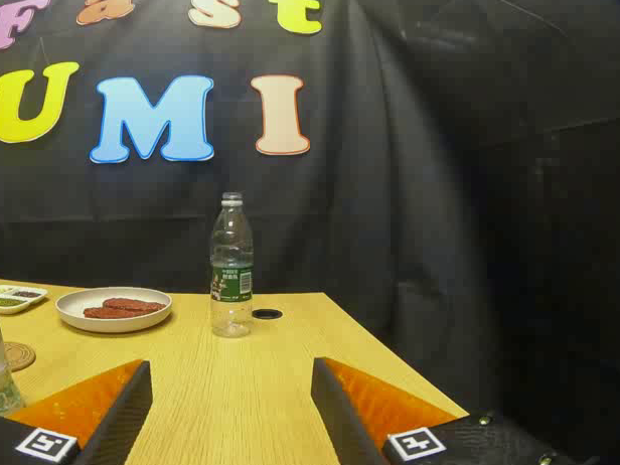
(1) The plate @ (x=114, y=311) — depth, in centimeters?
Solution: Somewhere near 43 centimeters.
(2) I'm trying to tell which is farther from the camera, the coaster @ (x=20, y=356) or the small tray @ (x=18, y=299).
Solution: It's the small tray.
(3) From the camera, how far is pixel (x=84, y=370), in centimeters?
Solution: I'd estimate 25 centimeters.
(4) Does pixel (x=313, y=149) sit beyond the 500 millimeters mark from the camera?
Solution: Yep.
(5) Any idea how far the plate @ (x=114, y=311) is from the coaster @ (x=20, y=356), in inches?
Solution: They're about 8 inches apart.
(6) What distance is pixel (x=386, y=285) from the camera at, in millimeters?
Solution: Roughly 880 millimeters.
